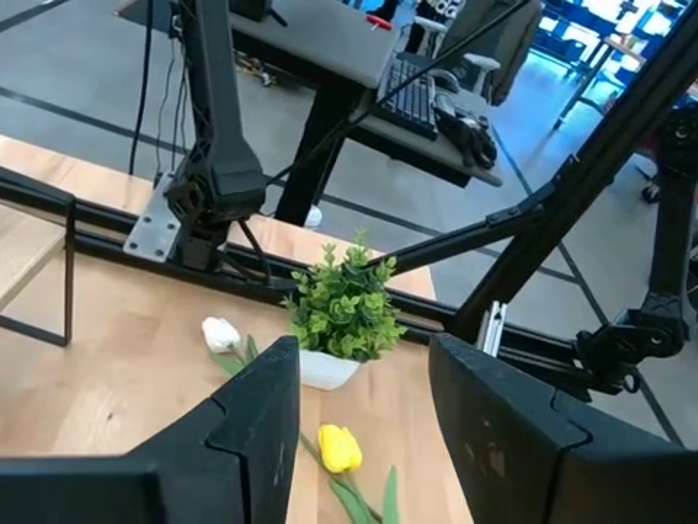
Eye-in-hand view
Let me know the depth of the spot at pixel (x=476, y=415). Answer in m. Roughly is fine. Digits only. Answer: 0.08
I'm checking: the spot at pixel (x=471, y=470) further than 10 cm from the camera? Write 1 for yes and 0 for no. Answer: 0
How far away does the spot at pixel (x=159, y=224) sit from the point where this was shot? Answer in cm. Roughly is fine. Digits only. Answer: 57
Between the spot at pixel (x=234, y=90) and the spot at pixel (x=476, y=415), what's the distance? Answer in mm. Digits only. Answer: 480
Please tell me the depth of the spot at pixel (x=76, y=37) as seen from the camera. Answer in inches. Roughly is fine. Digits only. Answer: 108
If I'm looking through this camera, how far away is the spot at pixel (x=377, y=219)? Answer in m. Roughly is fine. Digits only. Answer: 2.53
